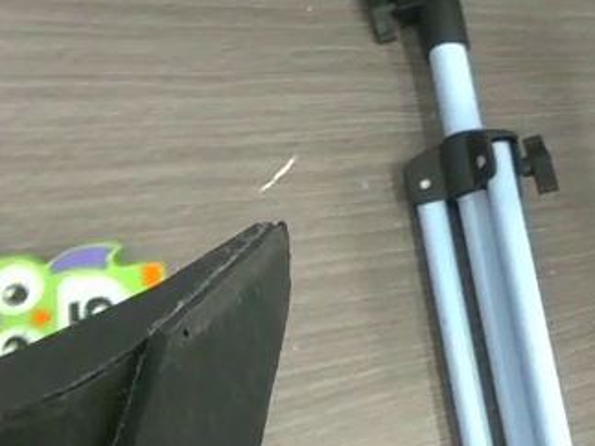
> How far away does the legs seen at (503, 347) sit from the point where this was shot?
[a] 576 mm [b] 349 mm
b
> Work out how far the surface at (115, 107) is from the surface at (571, 91).
[a] 250 mm [b] 82 mm [c] 143 mm
a
> Depth estimate for the surface at (115, 107), please.
[a] 676 mm [b] 202 mm [c] 370 mm [d] 111 mm
c
> does the surface at (52, 181) sit closer to the lens than the surface at (579, 174) does
[a] Yes [b] No
a
> depth of the surface at (170, 126)
[a] 75 mm [b] 374 mm [c] 128 mm [d] 219 mm
b
> What's the camera depth reading for the surface at (592, 46)?
[a] 460 mm [b] 53 mm [c] 109 mm [d] 224 mm
a
> What's the distance from my viewpoint to the surface at (363, 105)?
[a] 870 mm [b] 1875 mm [c] 404 mm
c
